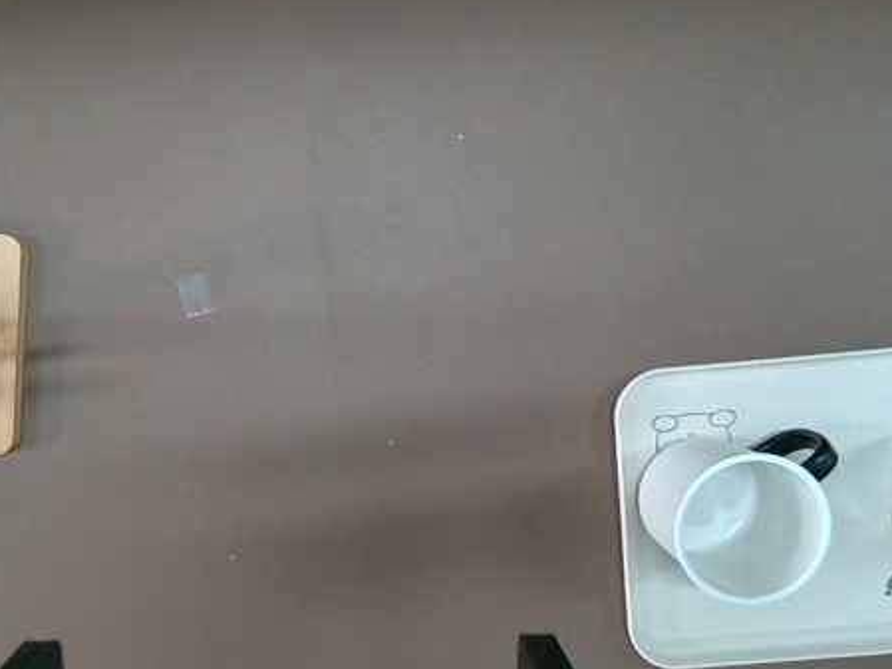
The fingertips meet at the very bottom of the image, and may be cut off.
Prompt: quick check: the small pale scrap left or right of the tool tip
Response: left

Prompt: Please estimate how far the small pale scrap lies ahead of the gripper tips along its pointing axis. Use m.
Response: around 0.394 metres

